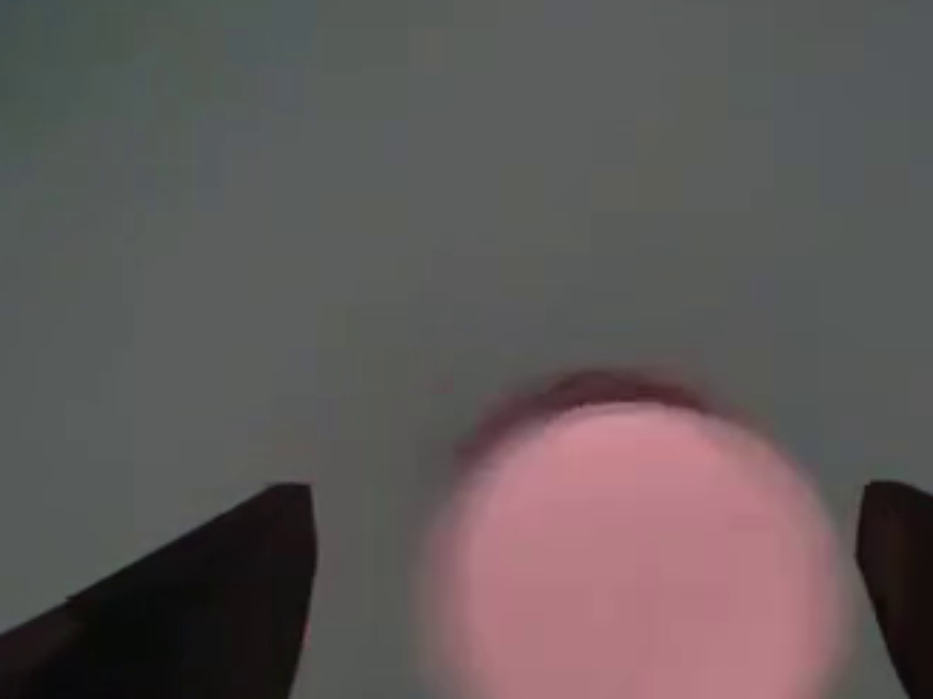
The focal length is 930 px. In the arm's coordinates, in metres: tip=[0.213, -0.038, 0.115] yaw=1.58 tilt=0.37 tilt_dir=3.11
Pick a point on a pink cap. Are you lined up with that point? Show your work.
Pink cap: pixel (640, 594)
Where the gripper would land: (574, 502)
Offset right in the image ≈ 0.010 m
Offset up in the image ≈ -0.014 m
Image right, in the arm's axes = (cos(yaw), sin(yaw)) = (cos(1.58), sin(1.58)) = (-0.009, 1.000)
Image up, in the arm's axes = (-sin(yaw), cos(yaw)) = (-1.000, -0.009)
Move = offset right × image right + offset up × image up = 0.010 × (-0.009, 1.000) + (-0.014) × (-1.000, -0.009) = (0.014, 0.010) m
New position = tip + move = (0.213, -0.038) + (0.014, 0.010) = (0.227, -0.028) m
Length of the move = √(0.014² + 0.010²) = 0.017 m
Lined up (within 0.02 m)? 0.017 < 0.02, so yes
